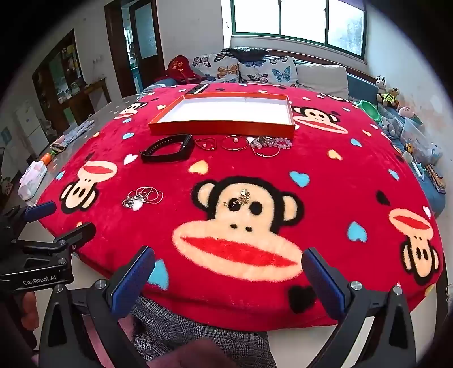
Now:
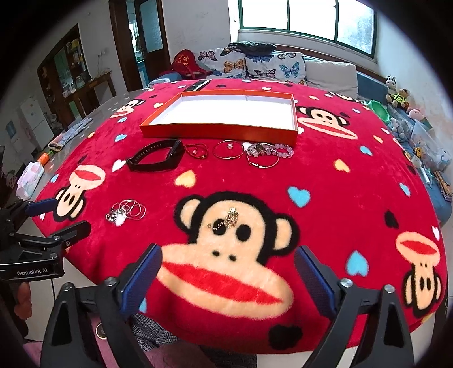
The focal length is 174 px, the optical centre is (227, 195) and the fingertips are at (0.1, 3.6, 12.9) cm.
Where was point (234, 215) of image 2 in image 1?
[246, 194]
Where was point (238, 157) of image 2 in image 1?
[244, 148]
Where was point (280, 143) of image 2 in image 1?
[280, 137]
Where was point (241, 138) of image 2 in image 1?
[245, 133]
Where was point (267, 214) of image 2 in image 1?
[274, 193]
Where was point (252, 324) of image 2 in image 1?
[272, 287]
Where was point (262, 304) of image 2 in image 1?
[279, 267]
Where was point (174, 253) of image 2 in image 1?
[195, 229]
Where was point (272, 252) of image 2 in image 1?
[282, 223]
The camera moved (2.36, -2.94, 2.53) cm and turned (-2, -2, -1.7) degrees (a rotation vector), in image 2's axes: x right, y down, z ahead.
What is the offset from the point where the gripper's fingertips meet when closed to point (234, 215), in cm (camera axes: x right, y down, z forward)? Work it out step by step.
Same point in image 1: (246, 194)
Lens distortion: small
Without the rotation = (246, 194) rotated by (2, 2, 1.7) degrees = (252, 189)
Disparity in y = 189 - 215 = -26 px
Pixels from centre = 189 - 195 = -6 px
Depth = (focal length * move down - pixels from centre * move ahead) / disparity = (174 * (-2.94) - (-6) * 2.53) / (-26) = (-511.56 - (-15.18)) / (-26) = -496.38 / (-26) = 19.1 cm
Right of the camera = (x - centre x) * depth / focal length = (234 - 227) * 19.1 / 174 = 0.8 cm
Down from the camera = (y - centre y) * depth / focal length = (215 - 195) * 19.1 / 174 = 2.2 cm
From the fingertips = (right, down, depth) - fingertips = (0.8, 2.2, 19.1) - (0.1, 3.6, 12.9) = (0.7, -1.4, 6.2) cm
If I closed now, would that point be between the fingertips? no
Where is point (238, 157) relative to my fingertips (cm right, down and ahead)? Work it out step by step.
Same point in image 1: (244, 148)
Lens distortion: small
Without the rotation = (244, 148) rotated by (2, 2, 1.7) degrees = (252, 142)
Disparity in y = 142 - 157 = -15 px
Pixels from centre = 142 - 195 = -53 px
Depth = (focal length * move down - pixels from centre * move ahead) / disparity = (174 * (-2.94) - (-53) * 2.53) / (-15) = (-511.56 - (-134.09)) / (-15) = -377.47 / (-15) = 25.2 cm
Right of the camera: about 1.7 cm
Down from the camera: about -5.7 cm
From the fingertips = (right, down, depth) - fingertips = (1.7, -5.7, 25.2) - (0.1, 3.6, 12.9) = (1.6, -9.3, 12.3) cm
If I closed now, would that point be between the fingertips? no
